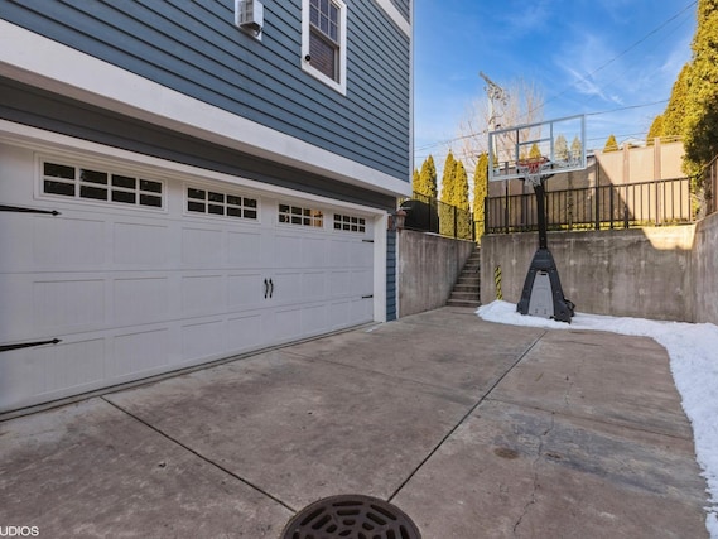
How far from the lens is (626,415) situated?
2.94 metres

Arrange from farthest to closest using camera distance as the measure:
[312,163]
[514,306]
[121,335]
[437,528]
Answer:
[514,306] > [312,163] > [121,335] > [437,528]

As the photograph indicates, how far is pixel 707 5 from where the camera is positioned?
553 cm

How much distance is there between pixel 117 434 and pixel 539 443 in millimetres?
2825

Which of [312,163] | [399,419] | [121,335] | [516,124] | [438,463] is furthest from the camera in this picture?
[516,124]

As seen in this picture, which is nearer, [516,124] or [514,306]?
[514,306]

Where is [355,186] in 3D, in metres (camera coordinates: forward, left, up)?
(6.06, 0.08, 1.39)

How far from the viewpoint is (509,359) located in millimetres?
4553

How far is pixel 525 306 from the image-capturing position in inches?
295

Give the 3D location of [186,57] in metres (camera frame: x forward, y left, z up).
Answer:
(3.37, 1.65, 2.02)

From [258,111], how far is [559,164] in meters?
5.77

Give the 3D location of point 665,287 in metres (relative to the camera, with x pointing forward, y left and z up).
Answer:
(7.28, -5.88, -0.34)

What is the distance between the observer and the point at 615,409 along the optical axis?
3.07m

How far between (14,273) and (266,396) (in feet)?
7.14

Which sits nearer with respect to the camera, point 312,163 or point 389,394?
point 389,394

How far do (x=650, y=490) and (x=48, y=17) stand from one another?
15.8 ft

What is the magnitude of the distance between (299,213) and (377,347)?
7.29 ft

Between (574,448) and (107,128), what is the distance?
4295 millimetres

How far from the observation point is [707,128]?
223 inches

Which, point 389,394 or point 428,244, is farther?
point 428,244

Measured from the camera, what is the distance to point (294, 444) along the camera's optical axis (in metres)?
2.35

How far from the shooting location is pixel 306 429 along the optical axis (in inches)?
101

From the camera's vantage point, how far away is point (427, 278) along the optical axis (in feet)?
27.9
